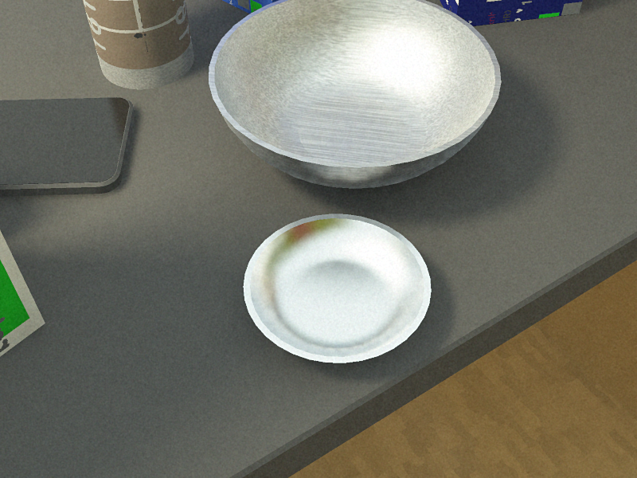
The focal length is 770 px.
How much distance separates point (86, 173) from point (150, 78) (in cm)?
8.5

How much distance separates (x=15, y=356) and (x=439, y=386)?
31.81 inches

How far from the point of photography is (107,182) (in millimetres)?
406

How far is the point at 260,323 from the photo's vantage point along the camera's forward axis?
33.5 centimetres

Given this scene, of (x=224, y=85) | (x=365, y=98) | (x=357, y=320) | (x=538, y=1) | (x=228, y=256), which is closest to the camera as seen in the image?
(x=357, y=320)

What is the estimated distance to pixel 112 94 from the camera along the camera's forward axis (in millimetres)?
466

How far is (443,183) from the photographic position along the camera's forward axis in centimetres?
41.4

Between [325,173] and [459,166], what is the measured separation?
9.6 centimetres

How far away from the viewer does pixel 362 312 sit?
1.159ft

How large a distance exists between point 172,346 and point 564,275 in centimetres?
19.0

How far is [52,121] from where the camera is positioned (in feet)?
1.43

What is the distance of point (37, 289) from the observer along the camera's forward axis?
0.37m

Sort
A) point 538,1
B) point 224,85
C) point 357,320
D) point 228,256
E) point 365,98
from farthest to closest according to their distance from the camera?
point 538,1 → point 365,98 → point 224,85 → point 228,256 → point 357,320

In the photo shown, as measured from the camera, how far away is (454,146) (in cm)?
36.6

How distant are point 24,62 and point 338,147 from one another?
216mm

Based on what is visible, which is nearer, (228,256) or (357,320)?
(357,320)

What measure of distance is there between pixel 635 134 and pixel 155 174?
27.2 centimetres

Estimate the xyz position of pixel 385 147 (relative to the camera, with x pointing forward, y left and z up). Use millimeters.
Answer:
(427, -37, 51)

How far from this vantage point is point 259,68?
0.44 meters

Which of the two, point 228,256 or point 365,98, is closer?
point 228,256

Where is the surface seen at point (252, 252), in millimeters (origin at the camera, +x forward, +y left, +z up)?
(383, 33, -7)

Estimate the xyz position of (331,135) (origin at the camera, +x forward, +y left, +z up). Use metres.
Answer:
(0.434, -0.007, 0.059)

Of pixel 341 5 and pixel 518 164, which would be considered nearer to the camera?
pixel 518 164
